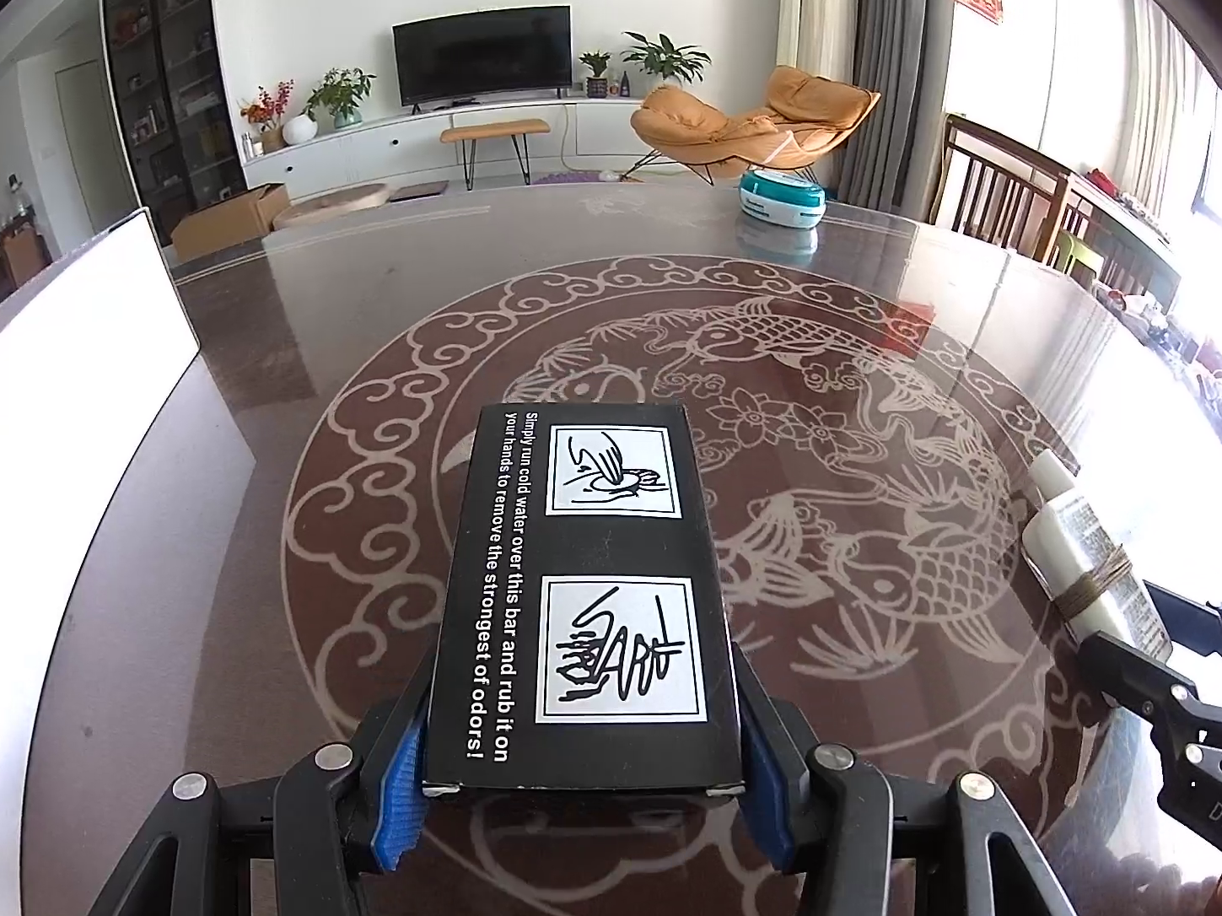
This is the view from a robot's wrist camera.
How wide is the black box, so I know how far to open the claw, in cm?
5.6cm

So how far away from us is the black box in this picture, in cm?
9.6cm

